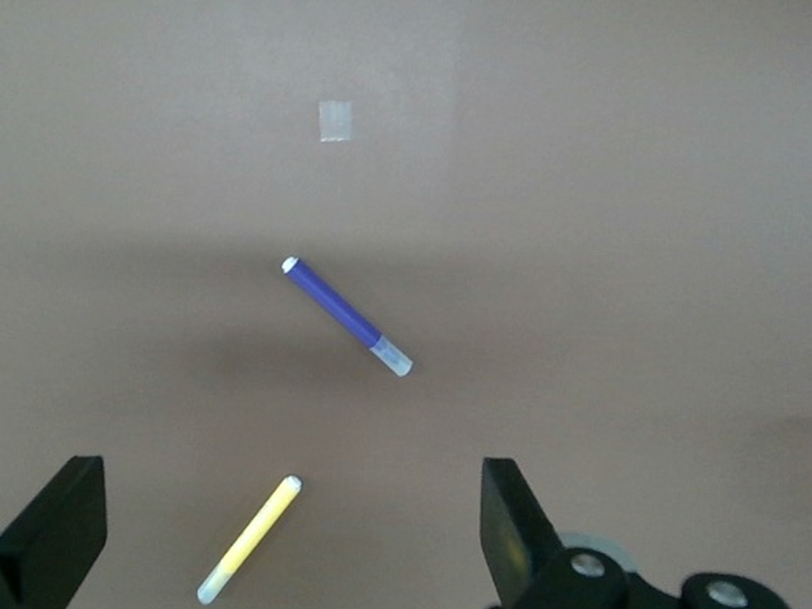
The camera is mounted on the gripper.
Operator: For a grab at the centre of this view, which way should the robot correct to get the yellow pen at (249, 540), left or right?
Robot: left
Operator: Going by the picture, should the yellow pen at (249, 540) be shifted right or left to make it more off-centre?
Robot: left
